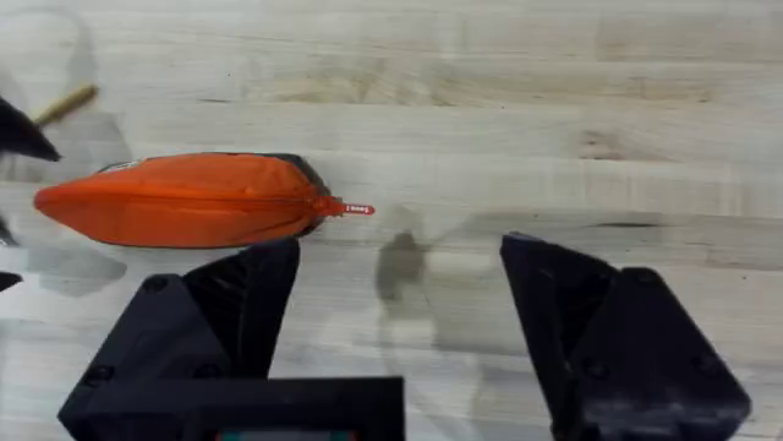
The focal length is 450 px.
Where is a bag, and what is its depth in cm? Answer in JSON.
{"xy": [202, 200], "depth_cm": 34.0}
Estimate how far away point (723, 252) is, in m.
0.39
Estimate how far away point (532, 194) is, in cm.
40.6
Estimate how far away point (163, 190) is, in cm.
33.9
